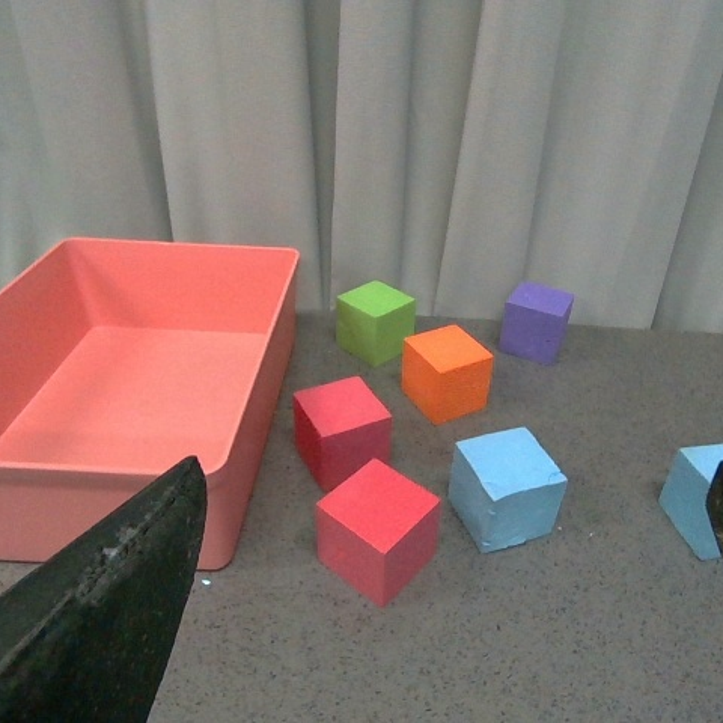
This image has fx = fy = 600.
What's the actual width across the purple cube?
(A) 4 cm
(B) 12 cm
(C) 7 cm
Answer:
C
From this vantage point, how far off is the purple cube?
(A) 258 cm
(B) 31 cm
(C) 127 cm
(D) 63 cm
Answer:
D
